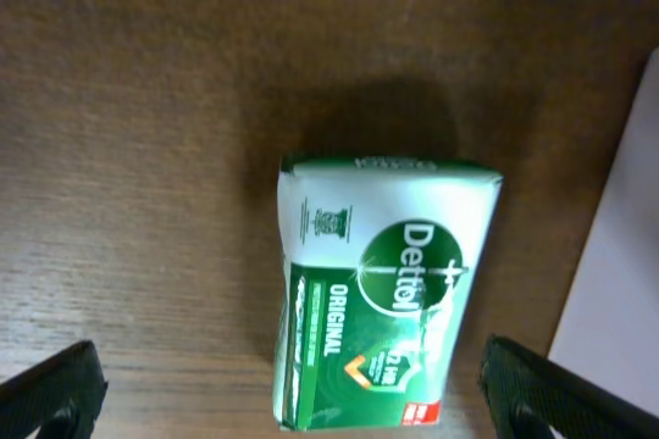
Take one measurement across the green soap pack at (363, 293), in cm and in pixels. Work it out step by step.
Real size ≈ 5.0 cm
Endpoints: (286, 292), (468, 296)
Size in pixels = √((468 − 286)² + (296 − 292)²) = 182 px
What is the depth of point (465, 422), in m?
0.164
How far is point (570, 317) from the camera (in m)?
0.138
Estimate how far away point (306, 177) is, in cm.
9.5
